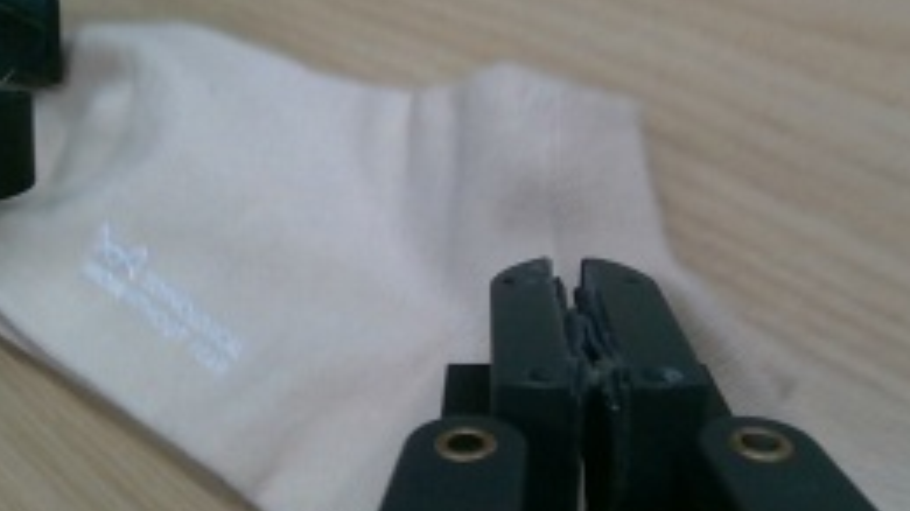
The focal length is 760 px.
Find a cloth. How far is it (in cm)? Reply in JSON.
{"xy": [264, 232], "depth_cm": 13.7}
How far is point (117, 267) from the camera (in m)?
0.138
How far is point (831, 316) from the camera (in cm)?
12.3
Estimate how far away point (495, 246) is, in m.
0.119
